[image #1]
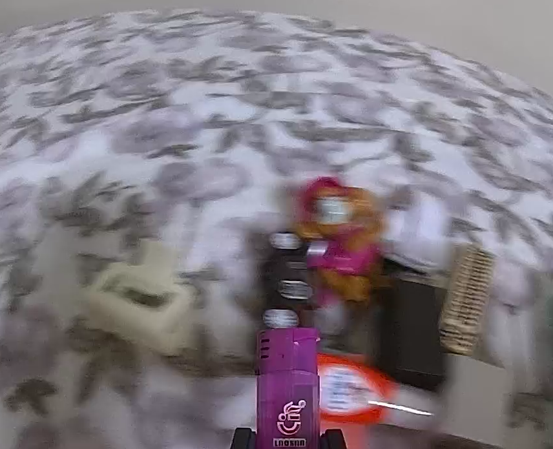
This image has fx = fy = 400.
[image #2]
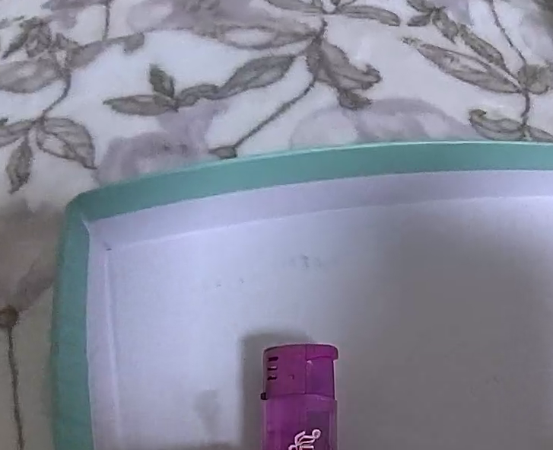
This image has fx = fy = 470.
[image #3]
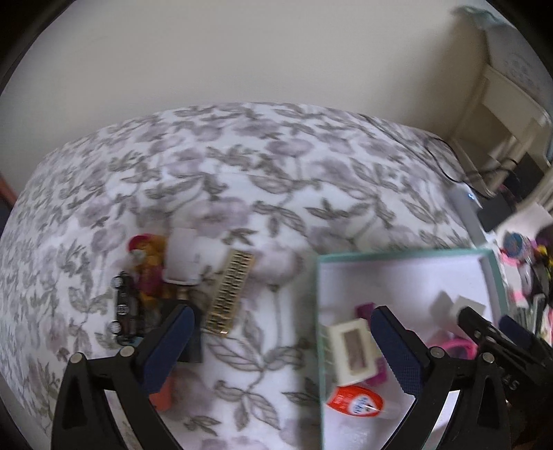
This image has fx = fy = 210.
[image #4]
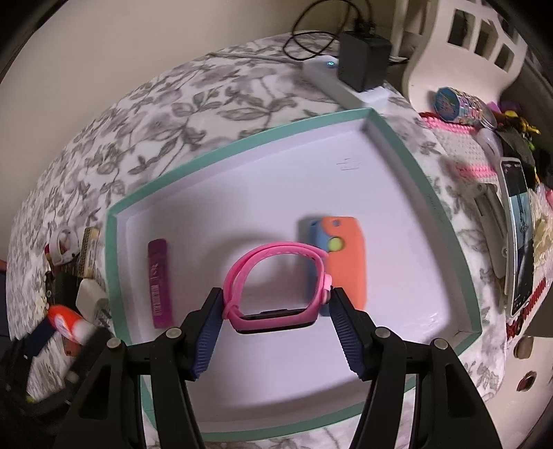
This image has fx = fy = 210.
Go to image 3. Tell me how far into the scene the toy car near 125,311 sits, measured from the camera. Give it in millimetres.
About 148 millimetres
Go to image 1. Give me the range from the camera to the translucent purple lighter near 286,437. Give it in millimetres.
About 102 millimetres
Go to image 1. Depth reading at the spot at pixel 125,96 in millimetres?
About 344 millimetres
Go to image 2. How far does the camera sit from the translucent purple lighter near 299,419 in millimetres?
About 110 millimetres
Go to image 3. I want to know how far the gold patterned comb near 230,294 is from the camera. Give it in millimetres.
About 178 millimetres
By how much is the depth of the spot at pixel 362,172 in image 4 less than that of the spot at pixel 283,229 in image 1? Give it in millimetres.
73 millimetres
